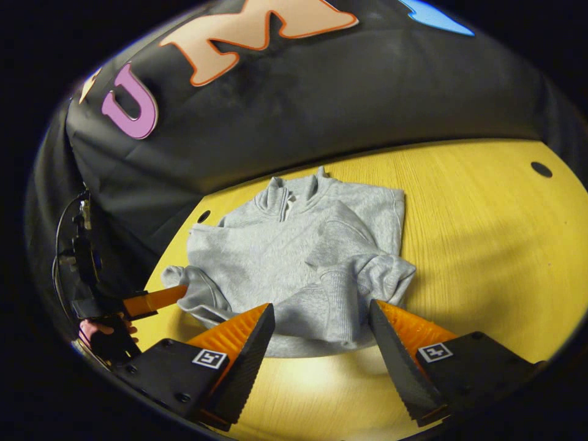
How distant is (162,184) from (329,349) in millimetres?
760

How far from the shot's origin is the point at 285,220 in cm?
35.4

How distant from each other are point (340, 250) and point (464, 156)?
337 mm

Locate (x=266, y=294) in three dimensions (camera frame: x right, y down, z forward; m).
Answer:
(-0.035, 0.103, 0.224)

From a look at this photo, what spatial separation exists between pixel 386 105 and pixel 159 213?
2.922 feet

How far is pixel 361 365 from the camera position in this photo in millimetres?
129

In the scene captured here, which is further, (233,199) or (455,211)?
(233,199)

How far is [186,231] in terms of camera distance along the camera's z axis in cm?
56.2

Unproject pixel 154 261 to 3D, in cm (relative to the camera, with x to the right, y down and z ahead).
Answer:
(-75.5, 23.3, 83.6)

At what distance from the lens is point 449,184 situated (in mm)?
237

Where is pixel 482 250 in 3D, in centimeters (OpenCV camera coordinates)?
(21.7, 3.9, 14.6)

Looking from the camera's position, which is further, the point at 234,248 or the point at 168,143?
the point at 168,143

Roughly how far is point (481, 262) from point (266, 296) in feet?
0.863

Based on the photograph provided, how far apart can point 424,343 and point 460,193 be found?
0.872 ft

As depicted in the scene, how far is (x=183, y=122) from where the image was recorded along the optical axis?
400 mm

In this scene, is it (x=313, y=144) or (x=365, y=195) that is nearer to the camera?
(x=365, y=195)

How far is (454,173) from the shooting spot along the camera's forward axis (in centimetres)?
24.5

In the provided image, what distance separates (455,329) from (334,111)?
443mm

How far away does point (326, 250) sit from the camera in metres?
0.202

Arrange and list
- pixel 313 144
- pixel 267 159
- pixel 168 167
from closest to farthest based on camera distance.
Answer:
1. pixel 313 144
2. pixel 267 159
3. pixel 168 167

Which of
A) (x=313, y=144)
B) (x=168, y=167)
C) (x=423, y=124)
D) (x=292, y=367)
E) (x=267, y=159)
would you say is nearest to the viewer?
(x=292, y=367)

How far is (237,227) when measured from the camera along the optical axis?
389 mm

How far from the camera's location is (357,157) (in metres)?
0.409
